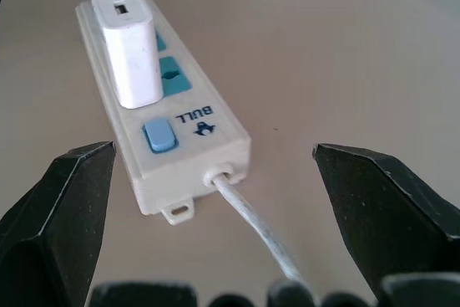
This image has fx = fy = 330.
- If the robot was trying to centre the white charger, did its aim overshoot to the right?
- yes
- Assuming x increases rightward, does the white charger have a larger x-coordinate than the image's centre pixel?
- no
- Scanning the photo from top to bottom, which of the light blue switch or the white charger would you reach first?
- the white charger
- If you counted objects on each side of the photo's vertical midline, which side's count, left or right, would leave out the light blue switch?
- right
